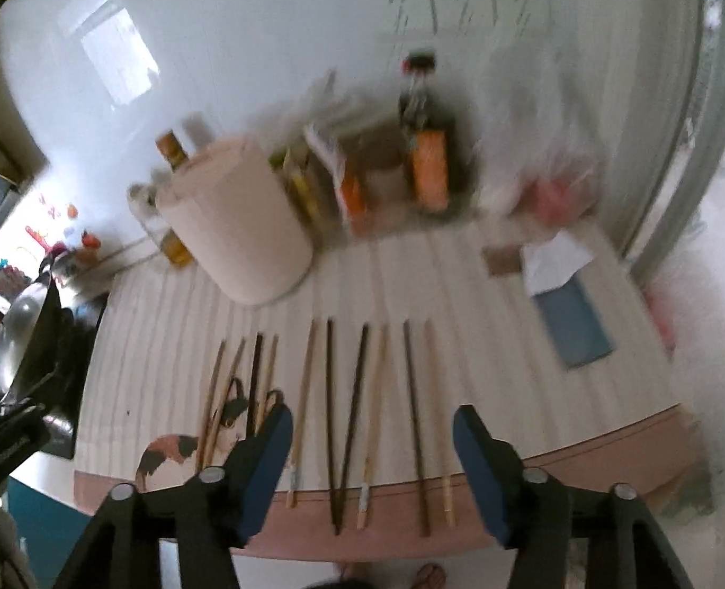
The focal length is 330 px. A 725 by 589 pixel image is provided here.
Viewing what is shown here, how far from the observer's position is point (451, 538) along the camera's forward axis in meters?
0.247

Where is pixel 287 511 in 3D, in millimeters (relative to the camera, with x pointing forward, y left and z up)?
(289, 84, -231)

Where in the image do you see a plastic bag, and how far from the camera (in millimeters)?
[539, 158], 330 millimeters

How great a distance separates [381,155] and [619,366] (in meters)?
0.412

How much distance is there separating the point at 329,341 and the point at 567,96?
0.430 metres

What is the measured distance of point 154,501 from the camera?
0.058 m

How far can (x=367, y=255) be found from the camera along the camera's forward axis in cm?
44.5

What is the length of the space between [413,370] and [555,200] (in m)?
0.288

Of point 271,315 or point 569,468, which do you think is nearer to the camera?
point 569,468

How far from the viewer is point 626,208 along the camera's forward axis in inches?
15.00

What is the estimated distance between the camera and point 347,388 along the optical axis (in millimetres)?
353

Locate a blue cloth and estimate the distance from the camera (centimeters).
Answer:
(576,327), 32.9 centimeters

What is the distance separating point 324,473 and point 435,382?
154mm

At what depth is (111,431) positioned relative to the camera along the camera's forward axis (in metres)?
0.376

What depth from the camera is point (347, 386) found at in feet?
1.164

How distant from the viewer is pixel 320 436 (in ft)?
1.065

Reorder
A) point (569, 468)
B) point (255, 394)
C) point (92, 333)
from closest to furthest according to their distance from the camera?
point (569, 468) < point (255, 394) < point (92, 333)

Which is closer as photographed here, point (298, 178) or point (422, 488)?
point (422, 488)

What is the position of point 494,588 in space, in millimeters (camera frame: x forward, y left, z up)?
(728, -468, -1025)
